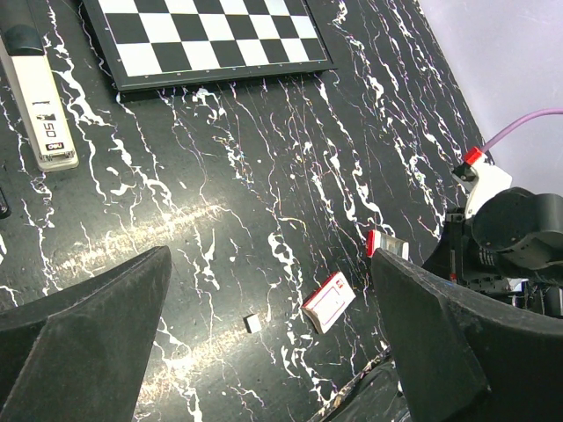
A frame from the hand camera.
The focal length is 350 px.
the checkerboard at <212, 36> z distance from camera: 16 in.
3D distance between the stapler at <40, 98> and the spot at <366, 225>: 16 in.
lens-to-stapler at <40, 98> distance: 11 in.
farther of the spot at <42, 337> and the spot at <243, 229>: The spot at <243, 229>.
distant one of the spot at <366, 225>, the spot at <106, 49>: The spot at <366, 225>.
